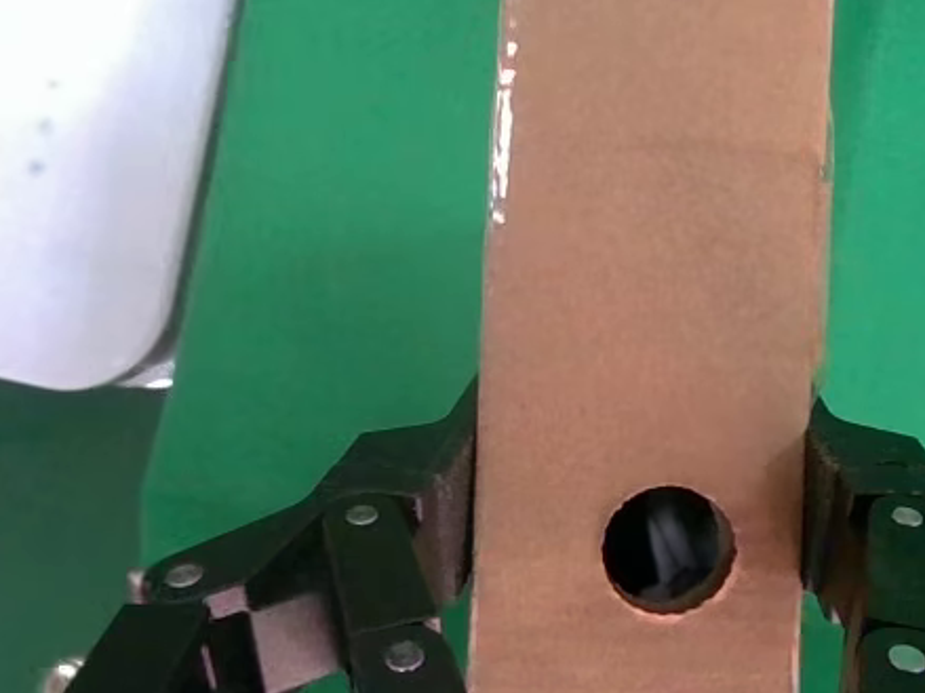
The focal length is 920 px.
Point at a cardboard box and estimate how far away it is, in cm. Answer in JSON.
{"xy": [658, 186], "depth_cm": 14.1}
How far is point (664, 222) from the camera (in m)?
0.141
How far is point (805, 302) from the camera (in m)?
0.143
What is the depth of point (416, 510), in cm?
12.3
